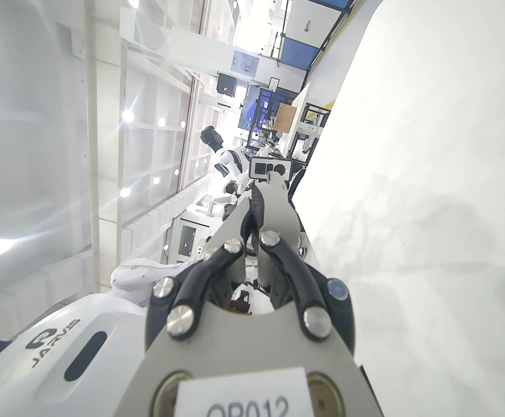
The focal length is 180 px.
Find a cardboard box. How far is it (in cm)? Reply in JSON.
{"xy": [286, 112], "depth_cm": 157.0}
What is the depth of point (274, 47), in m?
4.184
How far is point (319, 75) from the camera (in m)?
3.394
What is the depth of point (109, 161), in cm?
302.4
